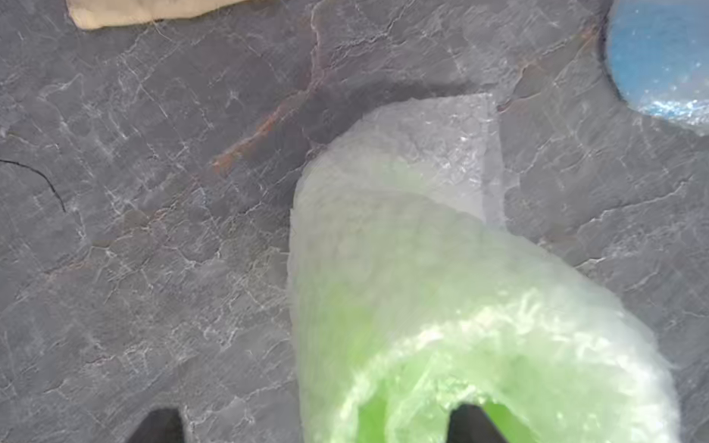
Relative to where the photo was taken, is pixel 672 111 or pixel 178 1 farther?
pixel 672 111

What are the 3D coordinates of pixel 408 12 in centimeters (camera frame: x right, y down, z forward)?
(3.1, -11.8, 29.7)

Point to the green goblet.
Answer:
(448,285)

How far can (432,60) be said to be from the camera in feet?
0.988

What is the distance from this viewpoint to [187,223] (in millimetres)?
294

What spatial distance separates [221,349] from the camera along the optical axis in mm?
302

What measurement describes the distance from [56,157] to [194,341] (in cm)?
13.0

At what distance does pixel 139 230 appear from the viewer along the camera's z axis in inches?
11.45

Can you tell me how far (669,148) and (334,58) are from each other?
20.5 cm

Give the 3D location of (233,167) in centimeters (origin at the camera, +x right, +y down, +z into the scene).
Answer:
(-7.2, -3.1, 29.4)

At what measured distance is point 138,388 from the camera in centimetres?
29.9

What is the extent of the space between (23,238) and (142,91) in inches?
4.21

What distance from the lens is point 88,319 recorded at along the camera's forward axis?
292 mm

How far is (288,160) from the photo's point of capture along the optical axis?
29.7cm

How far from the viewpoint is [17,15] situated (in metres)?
0.272

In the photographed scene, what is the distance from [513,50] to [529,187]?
7.7 centimetres

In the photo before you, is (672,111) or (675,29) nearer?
(675,29)

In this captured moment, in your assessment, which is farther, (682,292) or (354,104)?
(682,292)
